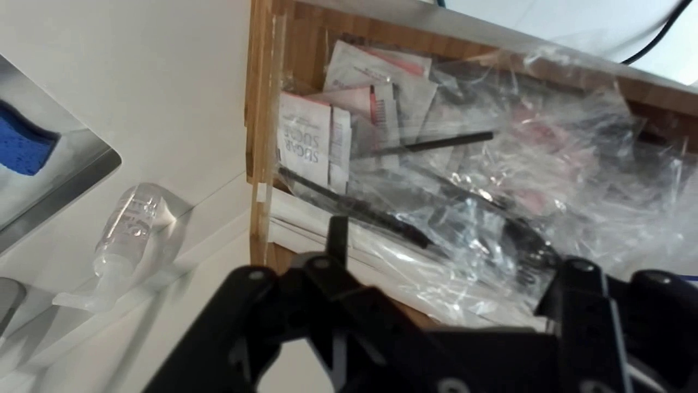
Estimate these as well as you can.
- Taking depth into account, what's the distance between the surface at x=471, y=343 and the surface at x=59, y=177 in cm?
- approximately 77.8 cm
- Taking depth into account, what's the distance between the surface at x=176, y=280 and the surface at x=457, y=269 in cm?
- approximately 41.1 cm
- Taking depth into account, what's the distance between the surface at x=470, y=124 and the surface at x=155, y=135 in cm?
- approximately 45.0 cm
